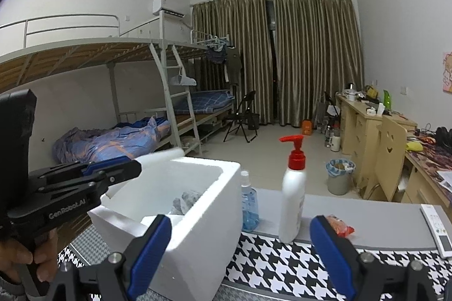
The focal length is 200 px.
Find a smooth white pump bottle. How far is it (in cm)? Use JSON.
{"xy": [291, 202], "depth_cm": 30.1}
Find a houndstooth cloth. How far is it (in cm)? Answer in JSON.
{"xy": [291, 272], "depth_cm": 28.1}
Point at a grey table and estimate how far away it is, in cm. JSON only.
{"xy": [378, 221], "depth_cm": 35.2}
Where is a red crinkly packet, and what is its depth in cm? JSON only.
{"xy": [339, 225], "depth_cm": 33.2}
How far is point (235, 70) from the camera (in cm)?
334.1
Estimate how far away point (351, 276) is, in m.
0.064
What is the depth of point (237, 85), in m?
3.588
